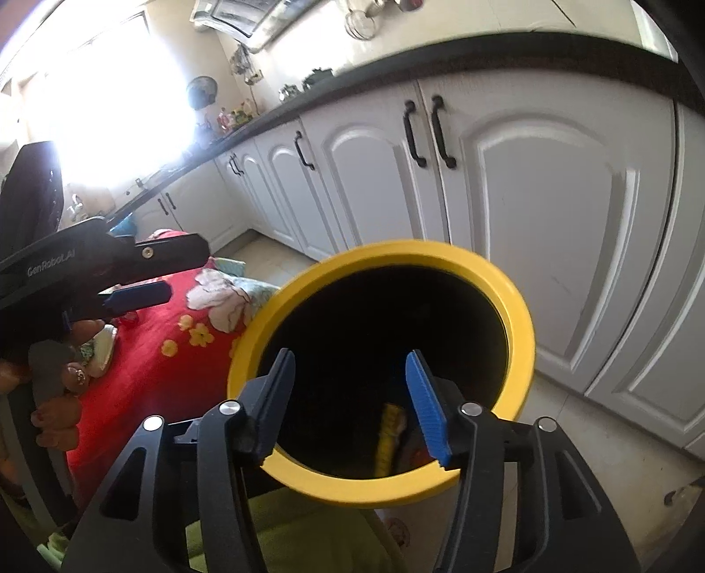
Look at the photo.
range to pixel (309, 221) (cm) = 98.3
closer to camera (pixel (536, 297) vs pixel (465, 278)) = pixel (465, 278)
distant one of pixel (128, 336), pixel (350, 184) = pixel (350, 184)
